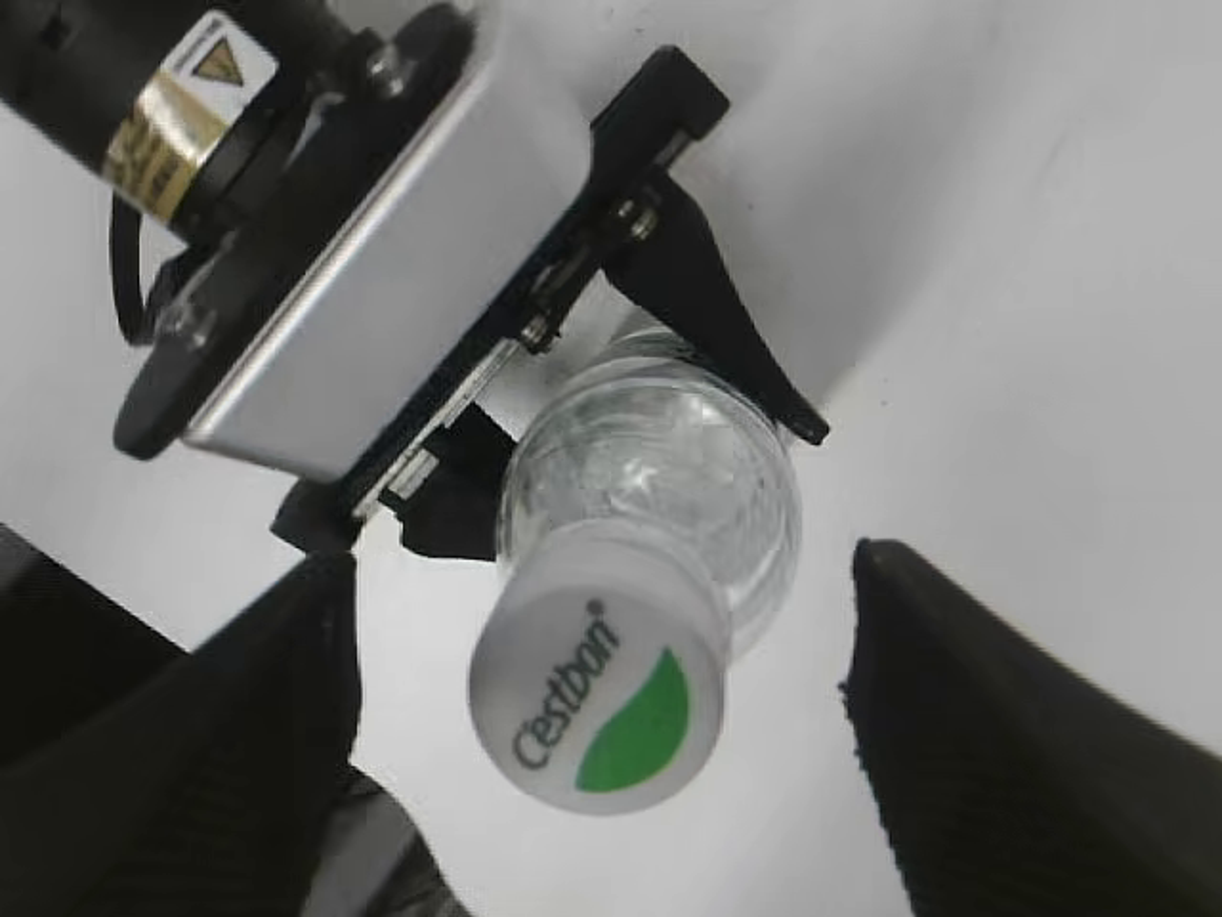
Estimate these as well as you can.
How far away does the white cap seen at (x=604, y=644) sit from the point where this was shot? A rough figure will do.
It's 11 cm away.
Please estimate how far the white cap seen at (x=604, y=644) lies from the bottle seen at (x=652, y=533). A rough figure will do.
Around 2 cm.
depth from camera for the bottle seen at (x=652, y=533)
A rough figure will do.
Looks like 13 cm.
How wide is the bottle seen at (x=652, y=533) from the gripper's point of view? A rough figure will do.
5 cm, roughly.
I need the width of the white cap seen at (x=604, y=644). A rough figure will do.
3 cm
